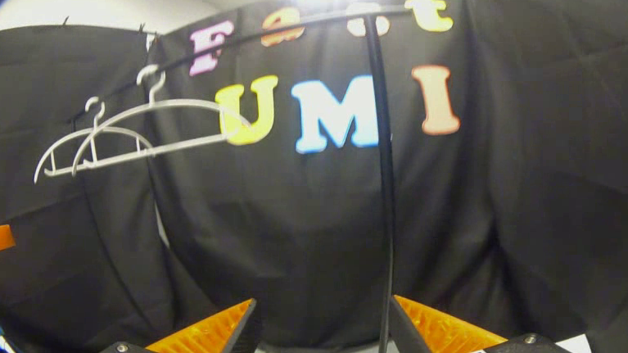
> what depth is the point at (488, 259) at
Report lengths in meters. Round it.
0.87
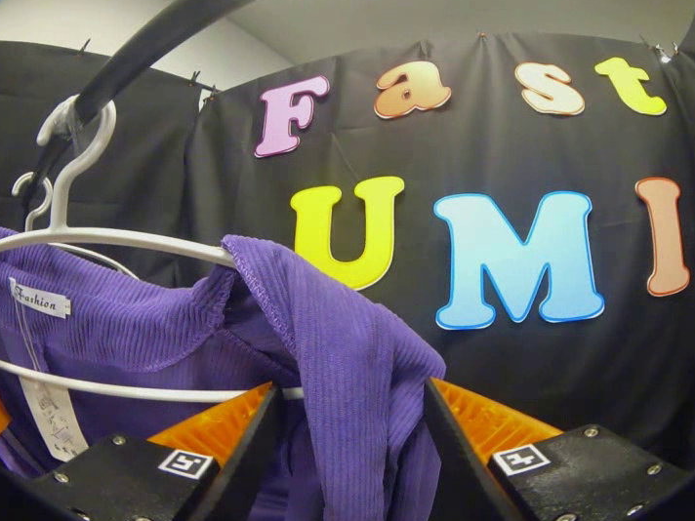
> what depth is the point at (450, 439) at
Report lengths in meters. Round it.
0.10
